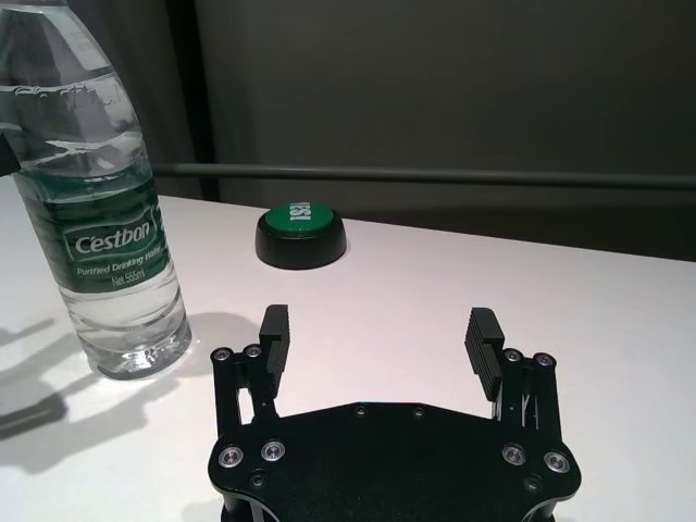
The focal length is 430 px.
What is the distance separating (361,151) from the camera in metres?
0.891

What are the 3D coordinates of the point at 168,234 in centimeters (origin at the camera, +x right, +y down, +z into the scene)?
(-18.9, -3.2, 44.1)

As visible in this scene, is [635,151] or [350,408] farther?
[635,151]

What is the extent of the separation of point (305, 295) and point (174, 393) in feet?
0.419

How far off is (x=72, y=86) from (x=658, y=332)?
397 mm

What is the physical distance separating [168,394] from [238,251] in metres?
0.179

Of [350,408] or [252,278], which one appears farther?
[252,278]

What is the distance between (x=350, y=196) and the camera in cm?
94.9

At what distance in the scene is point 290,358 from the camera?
28.8 centimetres

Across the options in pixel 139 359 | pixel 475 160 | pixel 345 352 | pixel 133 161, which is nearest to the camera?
pixel 133 161

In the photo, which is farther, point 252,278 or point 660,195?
point 660,195

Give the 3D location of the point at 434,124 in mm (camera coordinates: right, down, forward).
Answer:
(166, -278, 844)

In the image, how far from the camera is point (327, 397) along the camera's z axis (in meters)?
0.259

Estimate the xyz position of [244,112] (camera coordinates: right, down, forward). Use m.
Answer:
(-0.221, -0.317, 0.886)

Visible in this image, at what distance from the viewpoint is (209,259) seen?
399mm

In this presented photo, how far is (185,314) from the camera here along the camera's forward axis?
11.20 inches

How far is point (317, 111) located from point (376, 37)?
0.581ft

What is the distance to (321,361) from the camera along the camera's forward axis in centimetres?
28.6

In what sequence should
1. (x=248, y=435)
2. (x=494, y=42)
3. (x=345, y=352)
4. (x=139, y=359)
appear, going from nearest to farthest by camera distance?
(x=248, y=435) < (x=139, y=359) < (x=345, y=352) < (x=494, y=42)

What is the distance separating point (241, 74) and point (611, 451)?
2.816 ft

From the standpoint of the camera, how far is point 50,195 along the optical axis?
0.662 feet

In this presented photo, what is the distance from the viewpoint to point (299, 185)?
0.950 meters

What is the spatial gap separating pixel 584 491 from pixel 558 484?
0.142 metres
